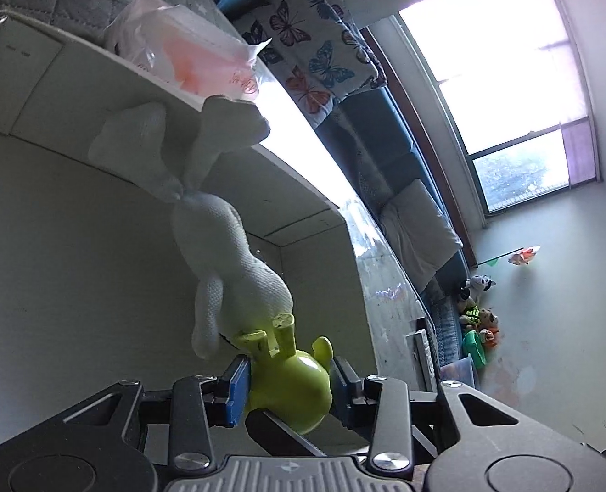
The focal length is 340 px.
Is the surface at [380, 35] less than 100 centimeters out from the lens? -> No
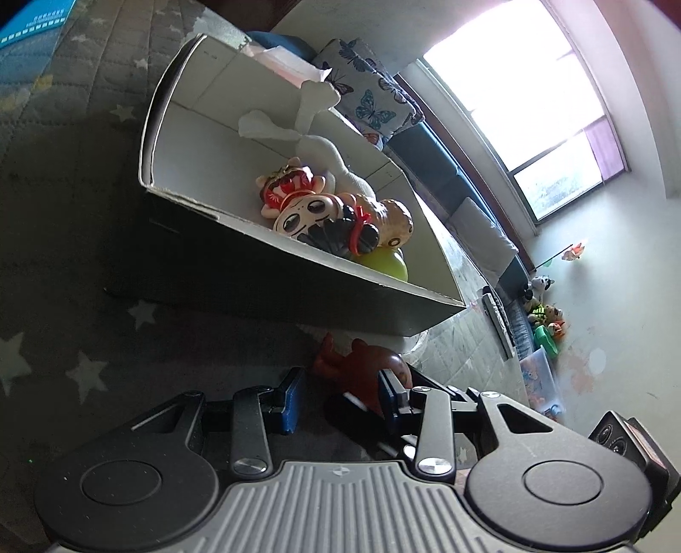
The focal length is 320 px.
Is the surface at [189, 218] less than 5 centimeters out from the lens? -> No
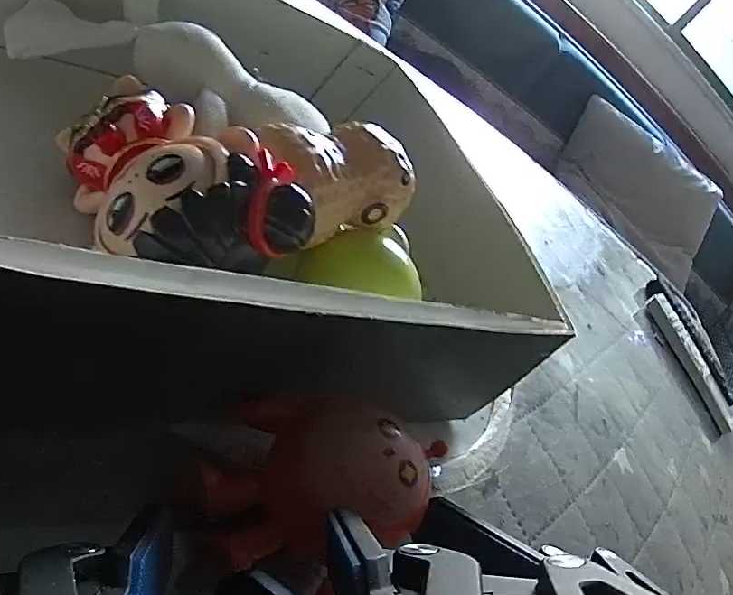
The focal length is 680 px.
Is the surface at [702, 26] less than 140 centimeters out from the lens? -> No
